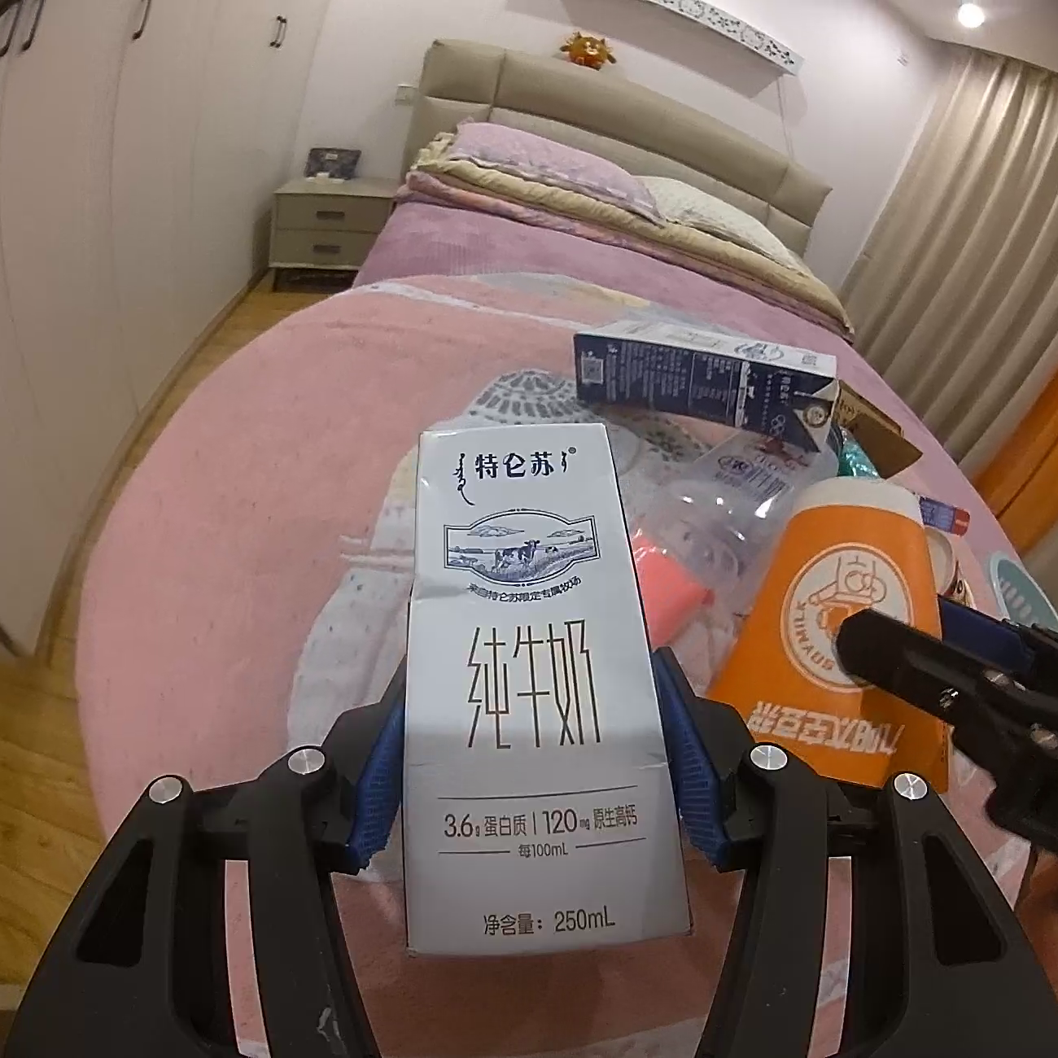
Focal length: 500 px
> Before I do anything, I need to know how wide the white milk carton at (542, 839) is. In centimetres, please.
4.9 cm
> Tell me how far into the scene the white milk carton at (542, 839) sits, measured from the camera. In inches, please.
3.1 in
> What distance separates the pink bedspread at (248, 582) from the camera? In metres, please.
0.147 m
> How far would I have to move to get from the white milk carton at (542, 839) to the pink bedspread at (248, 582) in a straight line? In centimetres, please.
12.6 cm
